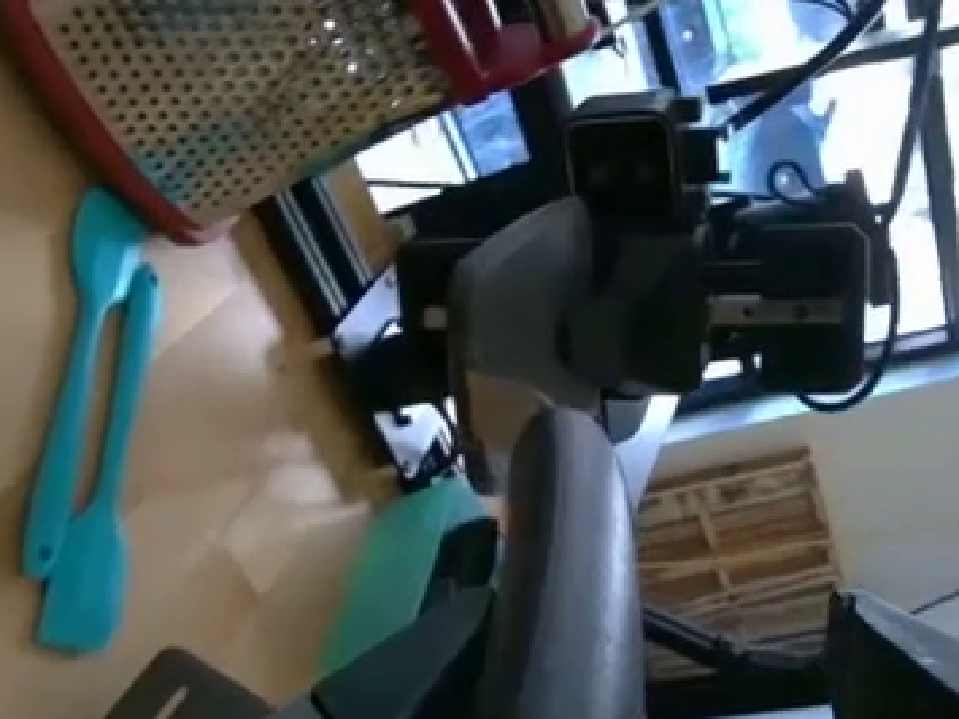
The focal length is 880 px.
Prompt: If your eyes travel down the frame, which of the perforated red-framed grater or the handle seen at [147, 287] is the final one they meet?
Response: the handle

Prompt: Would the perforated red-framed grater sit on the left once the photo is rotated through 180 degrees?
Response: no

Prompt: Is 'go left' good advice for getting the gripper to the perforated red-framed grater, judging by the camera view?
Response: yes

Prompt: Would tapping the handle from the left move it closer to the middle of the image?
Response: yes

